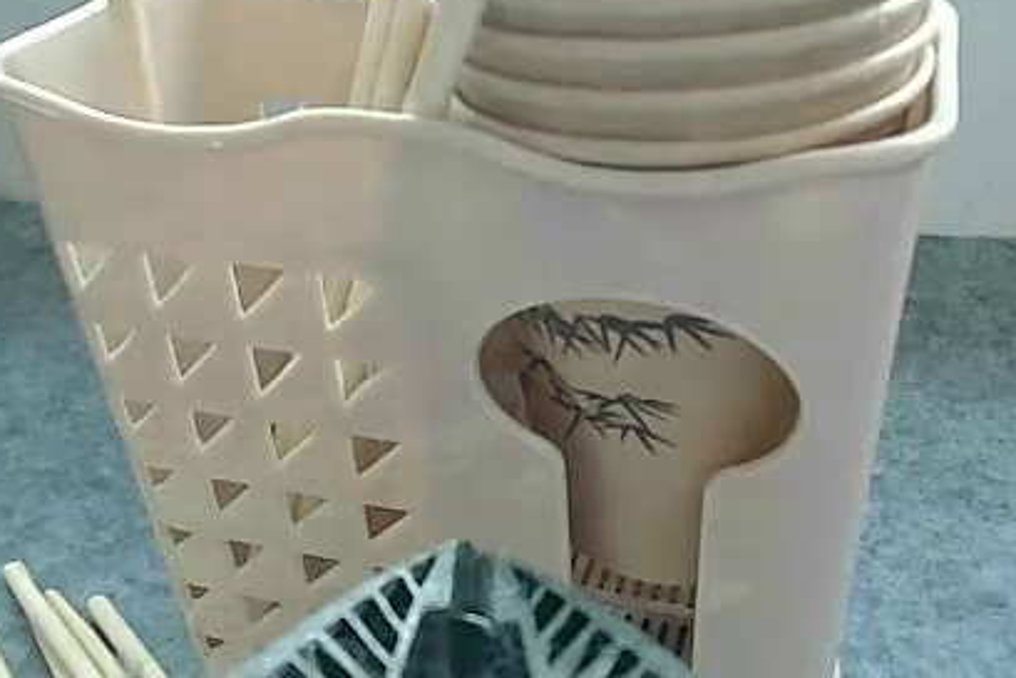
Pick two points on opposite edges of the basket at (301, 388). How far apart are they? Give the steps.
Physical size ≈ 13.5 cm
Opposite edges: (81, 326), (884, 386)
Size in the image = √((884 − 81)² + (386 − 326)²) = 805 px
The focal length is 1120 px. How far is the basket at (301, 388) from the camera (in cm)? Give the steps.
Depth = focal length × physical size ÷ size in the image = 1120 × 13.5 ÷ 805 = 18.8 cm
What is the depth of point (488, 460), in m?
0.185
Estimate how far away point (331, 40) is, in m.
0.226
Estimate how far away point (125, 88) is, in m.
0.208
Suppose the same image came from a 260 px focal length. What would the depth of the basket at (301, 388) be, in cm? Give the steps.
Depth = focal length × physical size ÷ size in the image = 260 × 13.5 ÷ 805 = 4.4 cm
